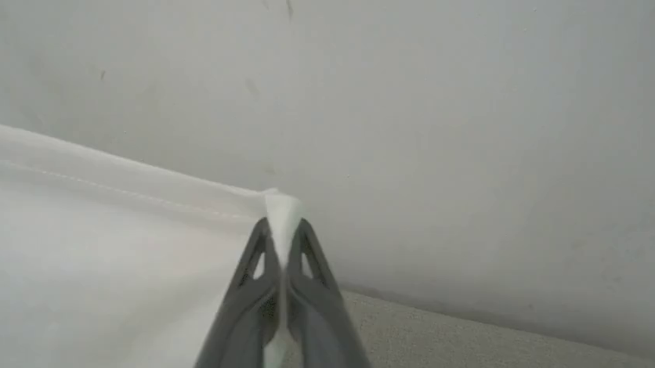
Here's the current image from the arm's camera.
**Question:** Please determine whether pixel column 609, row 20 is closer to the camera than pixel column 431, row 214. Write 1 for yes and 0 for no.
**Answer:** 1

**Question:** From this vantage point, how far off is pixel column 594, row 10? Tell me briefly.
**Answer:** Looks like 23.4 cm.

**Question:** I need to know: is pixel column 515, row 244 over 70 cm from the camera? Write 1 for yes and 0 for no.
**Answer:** 0

